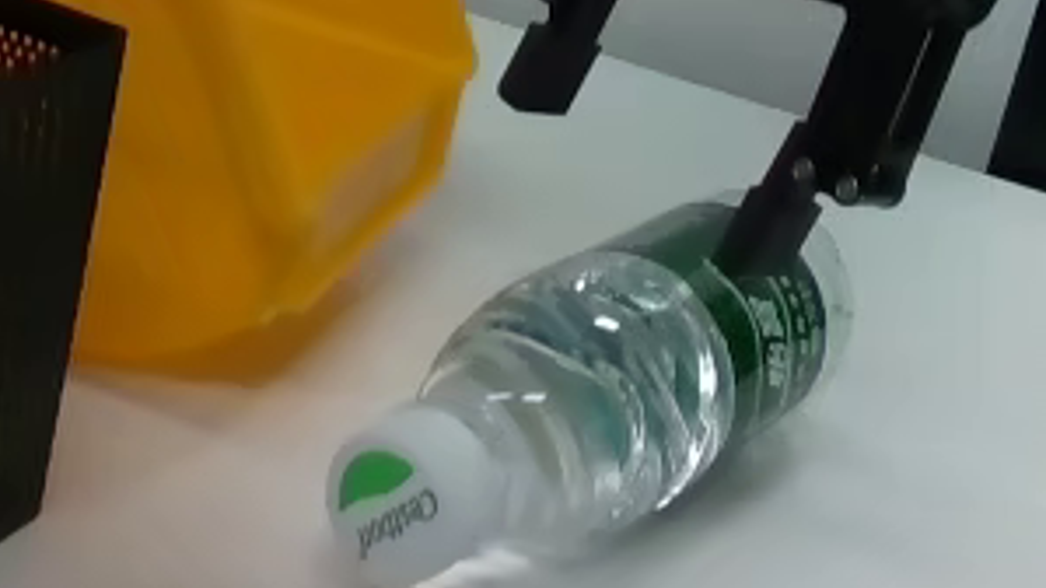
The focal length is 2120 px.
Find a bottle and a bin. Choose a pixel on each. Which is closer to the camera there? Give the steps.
Bottle: pixel (627, 365), depth ≈ 45.9 cm
Bin: pixel (323, 40), depth ≈ 59.5 cm
Compare the depths: 45.9 < 59.5
Closer to the camera: bottle
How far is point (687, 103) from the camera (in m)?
0.799
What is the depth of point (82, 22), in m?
0.413
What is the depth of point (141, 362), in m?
0.512
